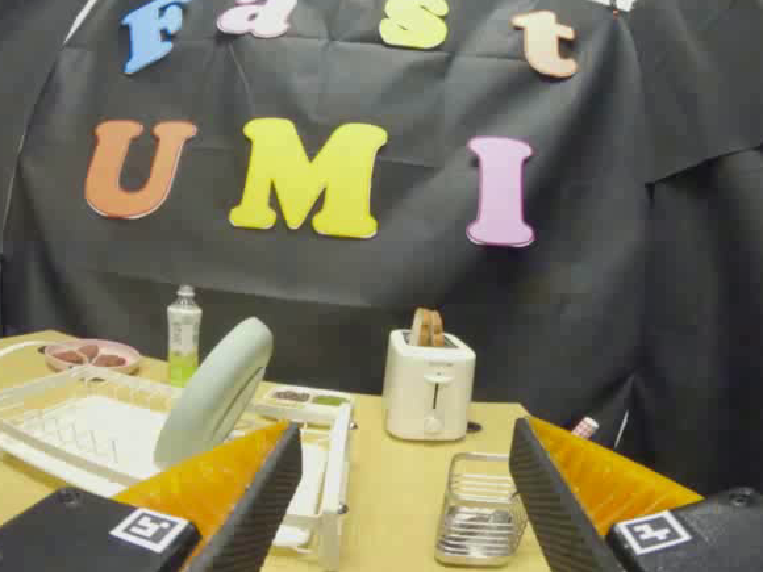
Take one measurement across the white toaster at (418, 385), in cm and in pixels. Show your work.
Real size: about 13.1 cm
Edges: (384, 382), (472, 390)
Apparent size = sqrt((472 - 384)^2 + (390 - 382)^2) = 88 px
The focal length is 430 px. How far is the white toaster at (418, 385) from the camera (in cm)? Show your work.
Distance = focal length * real size / apparent size = 430 * 13.1 / 88 = 64.0 cm
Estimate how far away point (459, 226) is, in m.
1.008
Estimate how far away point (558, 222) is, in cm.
104.1
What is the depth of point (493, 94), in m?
1.046
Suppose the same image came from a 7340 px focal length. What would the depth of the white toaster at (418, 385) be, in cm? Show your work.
Distance = focal length * real size / apparent size = 7340 * 13.1 / 88 = 1092.7 cm
